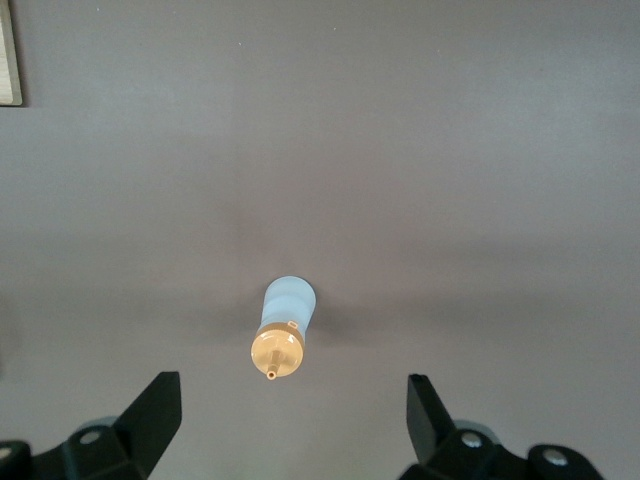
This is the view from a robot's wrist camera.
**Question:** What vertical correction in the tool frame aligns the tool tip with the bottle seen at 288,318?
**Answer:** 5.4 cm down.

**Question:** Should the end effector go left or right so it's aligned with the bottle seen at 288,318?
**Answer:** Left.

